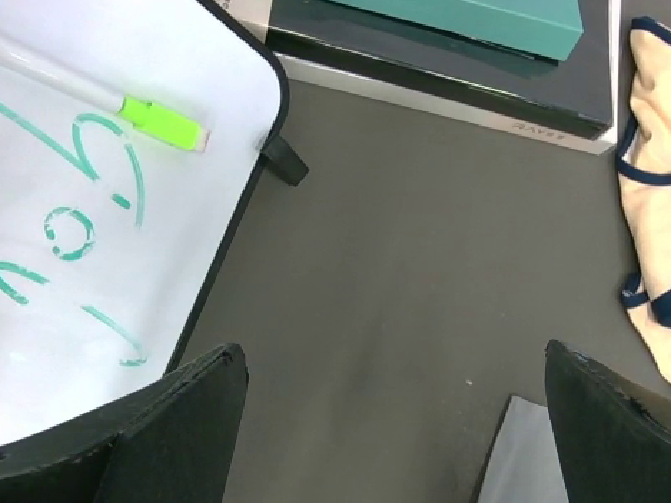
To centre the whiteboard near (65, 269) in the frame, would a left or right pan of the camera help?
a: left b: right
a: left
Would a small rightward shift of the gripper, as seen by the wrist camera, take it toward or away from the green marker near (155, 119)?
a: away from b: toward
a: away from
